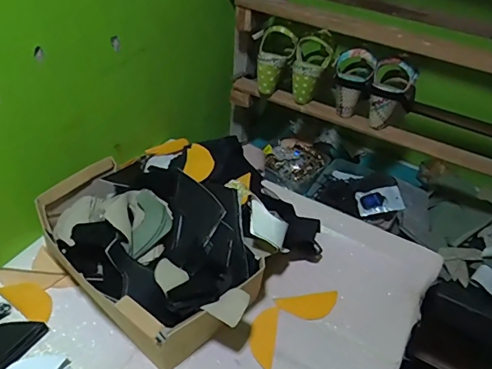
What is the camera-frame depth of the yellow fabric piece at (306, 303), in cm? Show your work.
Edges: (276, 305), (337, 297)
True span across the view ≈ 10.0 cm
Span in pixels = sqrt((337 - 276)^2 + (305 - 297)^2) = 62 px
Focal length ≈ 430 px
Distance from the camera = focal length * true span / span in pixels = 430 * 10.0 / 62 = 69.4 cm
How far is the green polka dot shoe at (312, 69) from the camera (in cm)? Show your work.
Edges: (322, 29), (298, 104)
True span across the view ≈ 16.8 cm
Span in pixels = sqrt((322 - 298)^2 + (104 - 29)^2) = 79 px
Distance from the camera = focal length * true span / span in pixels = 430 * 16.8 / 79 = 91.4 cm
